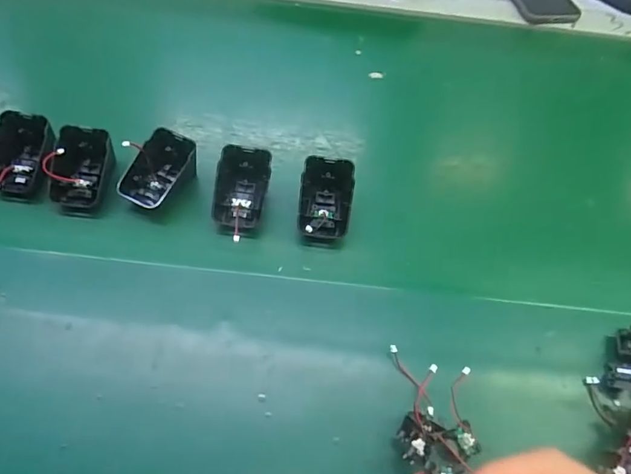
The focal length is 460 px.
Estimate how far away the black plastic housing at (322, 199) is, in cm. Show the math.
Opposite edges: (330, 158), (320, 242)
Physical size ~ 7.3 cm
Size in pixels = sqrt((330 - 320)**2 + (242 - 158)**2) = 85 px
Distance from the camera = focal length * physical size / size in pixels = 460 * 7.3 / 85 = 39.5 cm
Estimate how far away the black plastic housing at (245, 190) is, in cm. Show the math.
Opposite edges: (239, 145), (225, 233)
Physical size ~ 7.7 cm
Size in pixels = sqrt((239 - 225)**2 + (233 - 145)**2) = 89 px
Distance from the camera = focal length * physical size / size in pixels = 460 * 7.7 / 89 = 39.8 cm
